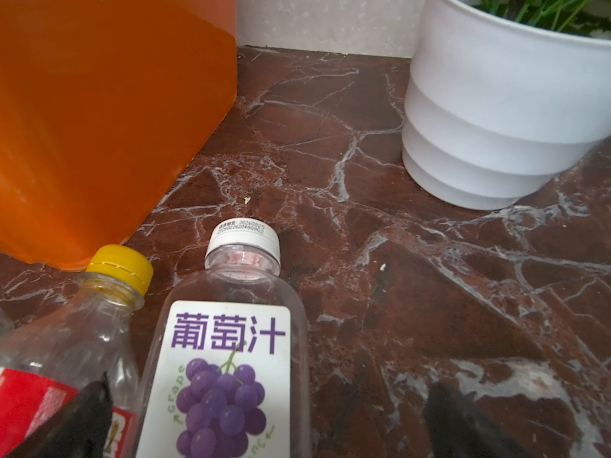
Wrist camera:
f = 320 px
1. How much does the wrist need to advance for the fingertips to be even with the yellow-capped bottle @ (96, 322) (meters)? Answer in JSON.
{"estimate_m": 0.037}
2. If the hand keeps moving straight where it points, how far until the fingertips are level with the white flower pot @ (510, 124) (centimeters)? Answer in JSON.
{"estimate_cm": 10.5}
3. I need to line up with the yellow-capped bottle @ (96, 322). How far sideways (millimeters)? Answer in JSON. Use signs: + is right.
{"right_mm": -67}
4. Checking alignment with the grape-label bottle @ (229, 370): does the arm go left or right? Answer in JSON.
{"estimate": "left"}
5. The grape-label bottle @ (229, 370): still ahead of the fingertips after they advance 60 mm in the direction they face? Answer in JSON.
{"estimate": false}
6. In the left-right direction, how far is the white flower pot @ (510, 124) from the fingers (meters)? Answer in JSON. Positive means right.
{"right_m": 0.130}
